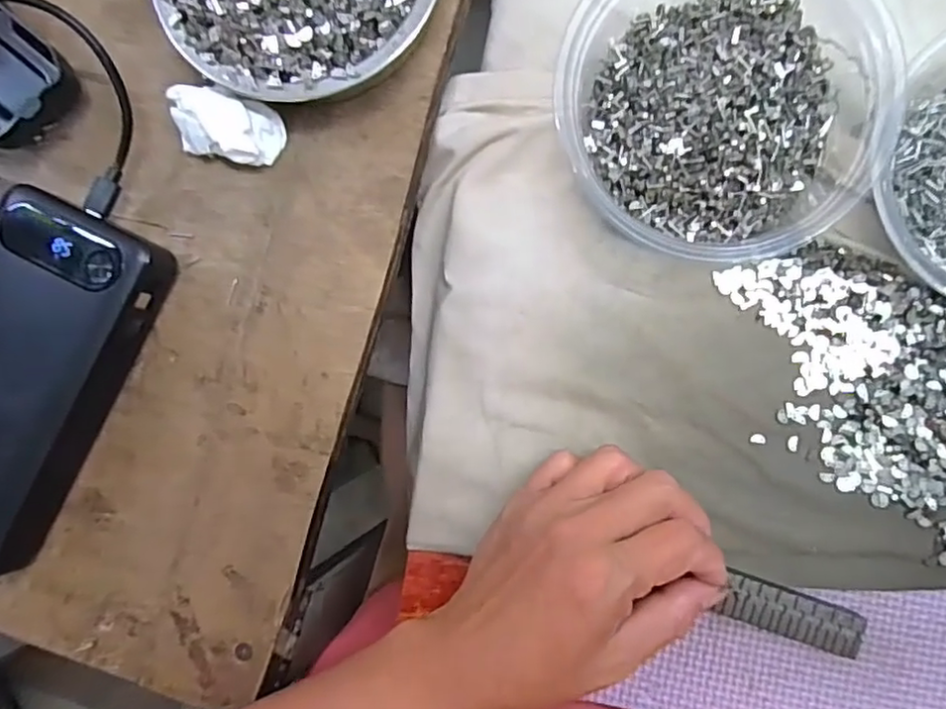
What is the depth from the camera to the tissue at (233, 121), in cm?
27.2
